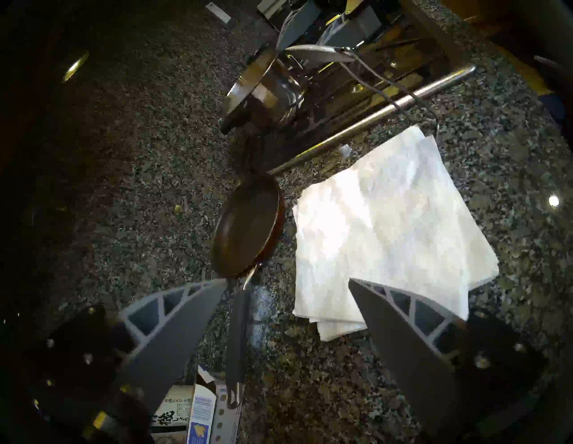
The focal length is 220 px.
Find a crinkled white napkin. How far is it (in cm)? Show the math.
Location: (381, 223)
Endpoints: (295, 299), (467, 207)
Size in the image = sqrt((467 - 295)^2 + (299 - 207)^2) = 195 px
Actual size ≈ 18.6 cm
Depth = focal length * actual size / size in the image = 220 * 18.6 / 195 = 21.0 cm
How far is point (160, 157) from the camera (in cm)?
46.9
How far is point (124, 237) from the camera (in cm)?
38.3
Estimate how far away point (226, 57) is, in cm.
70.4
